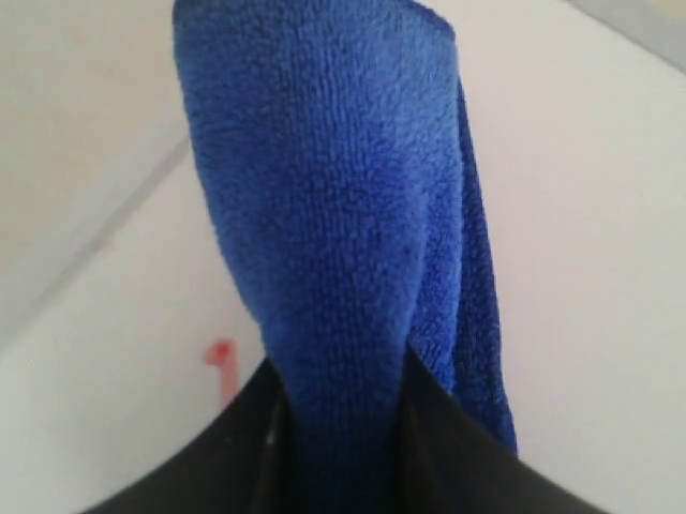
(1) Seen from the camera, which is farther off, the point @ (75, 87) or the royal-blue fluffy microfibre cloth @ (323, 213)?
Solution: point @ (75, 87)
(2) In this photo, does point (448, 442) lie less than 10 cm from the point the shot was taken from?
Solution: yes
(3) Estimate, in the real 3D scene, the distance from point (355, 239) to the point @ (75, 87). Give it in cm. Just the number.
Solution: 14.5
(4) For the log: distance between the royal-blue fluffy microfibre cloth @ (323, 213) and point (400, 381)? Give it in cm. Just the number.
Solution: 3.1
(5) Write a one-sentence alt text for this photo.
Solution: A dark gripper holds a fuzzy blue cloth over a smooth white surface with a small red mark on it.
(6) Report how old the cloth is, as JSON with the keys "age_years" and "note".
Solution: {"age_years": null, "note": "The cloth's age can't be told from a photo."}
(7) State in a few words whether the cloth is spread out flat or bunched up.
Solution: Bunched up, not flat
